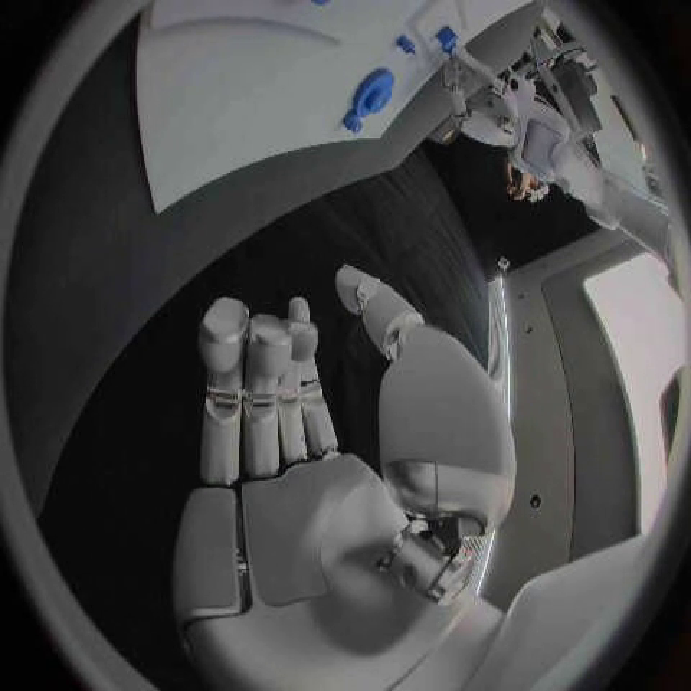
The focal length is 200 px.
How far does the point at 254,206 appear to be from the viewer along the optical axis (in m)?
0.222

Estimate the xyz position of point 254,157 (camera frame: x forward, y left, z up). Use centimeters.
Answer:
(14.4, 8.4, 14.6)

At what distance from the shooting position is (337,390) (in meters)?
0.655

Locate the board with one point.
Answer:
[245, 102]

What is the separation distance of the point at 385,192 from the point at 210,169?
1405 mm

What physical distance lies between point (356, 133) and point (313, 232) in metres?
0.596

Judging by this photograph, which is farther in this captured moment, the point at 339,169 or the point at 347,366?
the point at 347,366

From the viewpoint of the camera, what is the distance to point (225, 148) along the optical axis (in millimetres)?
109

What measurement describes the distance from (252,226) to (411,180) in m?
1.972

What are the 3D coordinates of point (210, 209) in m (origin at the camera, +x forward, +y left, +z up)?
(0.157, 0.135, 0.113)

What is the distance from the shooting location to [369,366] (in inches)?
29.85

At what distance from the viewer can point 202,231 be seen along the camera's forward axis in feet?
0.556

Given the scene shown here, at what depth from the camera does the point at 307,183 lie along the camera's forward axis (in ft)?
0.947

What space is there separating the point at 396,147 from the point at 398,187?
112.7 cm

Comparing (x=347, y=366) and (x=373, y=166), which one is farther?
(x=347, y=366)

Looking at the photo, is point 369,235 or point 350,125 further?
point 369,235

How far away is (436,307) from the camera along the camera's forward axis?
1.233 metres

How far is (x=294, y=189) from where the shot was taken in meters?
0.273
